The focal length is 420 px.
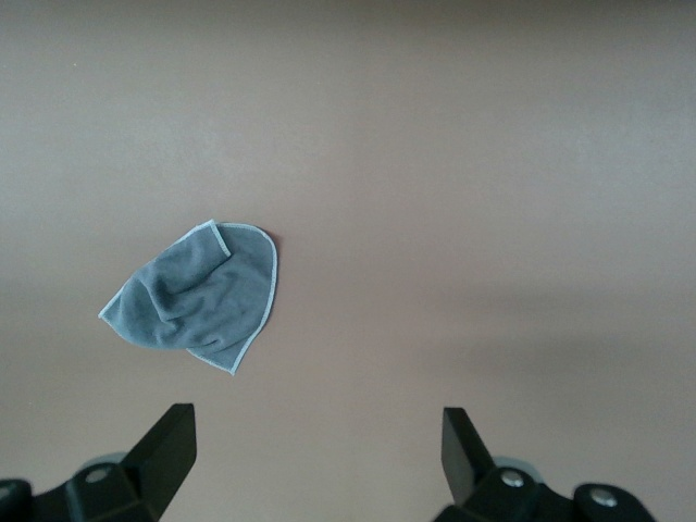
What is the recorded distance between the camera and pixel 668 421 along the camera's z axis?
1.912 ft

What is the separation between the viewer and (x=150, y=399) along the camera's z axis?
0.616 m

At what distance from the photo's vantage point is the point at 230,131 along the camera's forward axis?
560mm

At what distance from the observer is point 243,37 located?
1.784 ft

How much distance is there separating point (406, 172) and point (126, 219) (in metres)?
0.390

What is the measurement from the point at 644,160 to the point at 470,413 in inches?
16.14

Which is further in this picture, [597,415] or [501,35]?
[597,415]

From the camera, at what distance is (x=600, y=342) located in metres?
0.573

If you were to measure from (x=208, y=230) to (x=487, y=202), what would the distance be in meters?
0.373

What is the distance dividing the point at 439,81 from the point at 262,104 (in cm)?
23.3

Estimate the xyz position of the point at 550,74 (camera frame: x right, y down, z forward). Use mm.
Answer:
(255, -240, 532)

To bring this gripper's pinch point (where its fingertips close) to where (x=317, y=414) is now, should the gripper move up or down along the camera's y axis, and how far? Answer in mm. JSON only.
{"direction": "down", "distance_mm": 160}

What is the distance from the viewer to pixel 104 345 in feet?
1.995

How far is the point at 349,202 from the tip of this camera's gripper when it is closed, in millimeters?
425

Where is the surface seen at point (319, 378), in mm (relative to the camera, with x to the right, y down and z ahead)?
(-45, 166, 599)

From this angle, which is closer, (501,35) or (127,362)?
(501,35)

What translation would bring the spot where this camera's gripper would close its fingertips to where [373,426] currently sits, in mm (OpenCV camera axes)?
(44, 176, 440)

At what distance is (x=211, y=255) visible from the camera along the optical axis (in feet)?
1.847

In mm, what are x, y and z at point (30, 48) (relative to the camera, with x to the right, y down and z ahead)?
(-427, -286, 558)

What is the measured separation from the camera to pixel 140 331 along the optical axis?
23.03 inches

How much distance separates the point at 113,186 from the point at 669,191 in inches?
29.32

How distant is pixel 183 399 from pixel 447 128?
532mm

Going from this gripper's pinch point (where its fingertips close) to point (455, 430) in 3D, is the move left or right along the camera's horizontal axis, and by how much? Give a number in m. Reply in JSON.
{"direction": "right", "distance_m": 0.043}

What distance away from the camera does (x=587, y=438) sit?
591 mm

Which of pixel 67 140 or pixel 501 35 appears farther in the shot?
pixel 67 140
